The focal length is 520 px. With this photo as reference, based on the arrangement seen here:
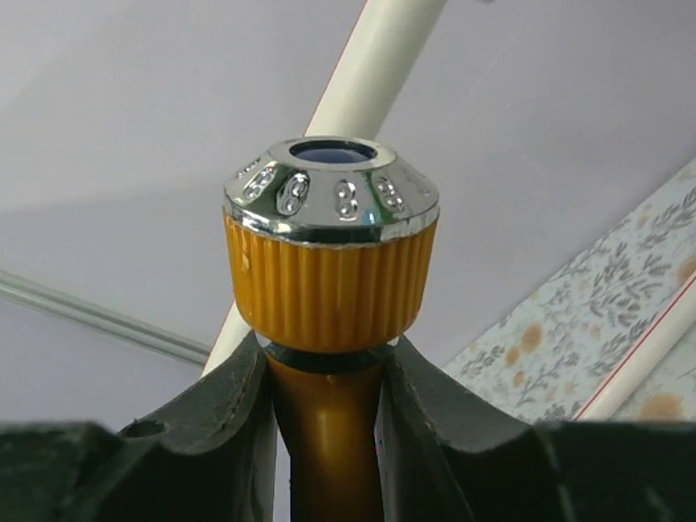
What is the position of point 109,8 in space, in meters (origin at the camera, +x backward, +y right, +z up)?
(-0.500, -0.232, 0.246)

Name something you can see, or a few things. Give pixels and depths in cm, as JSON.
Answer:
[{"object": "orange-yellow faucet", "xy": [332, 282], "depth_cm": 8.7}]

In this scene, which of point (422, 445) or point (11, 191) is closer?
point (422, 445)

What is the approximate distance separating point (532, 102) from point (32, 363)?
77.7cm

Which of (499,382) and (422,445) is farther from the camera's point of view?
(499,382)

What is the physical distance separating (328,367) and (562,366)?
0.56 meters

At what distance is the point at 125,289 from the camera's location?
0.81 metres

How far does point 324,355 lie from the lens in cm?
10.0

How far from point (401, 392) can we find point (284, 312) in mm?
25

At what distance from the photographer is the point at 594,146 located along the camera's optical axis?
1.797ft

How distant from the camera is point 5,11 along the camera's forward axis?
51.4cm

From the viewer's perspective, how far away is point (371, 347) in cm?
10.0

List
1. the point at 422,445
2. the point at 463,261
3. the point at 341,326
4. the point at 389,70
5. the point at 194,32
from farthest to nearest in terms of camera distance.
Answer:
the point at 463,261
the point at 194,32
the point at 389,70
the point at 341,326
the point at 422,445

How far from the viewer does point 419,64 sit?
1.667ft

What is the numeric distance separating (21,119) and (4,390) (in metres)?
0.39

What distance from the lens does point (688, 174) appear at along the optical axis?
0.53m

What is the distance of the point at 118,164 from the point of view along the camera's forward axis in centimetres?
63.7

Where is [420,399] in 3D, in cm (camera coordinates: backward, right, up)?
(-8.8, 1.2, -2.4)
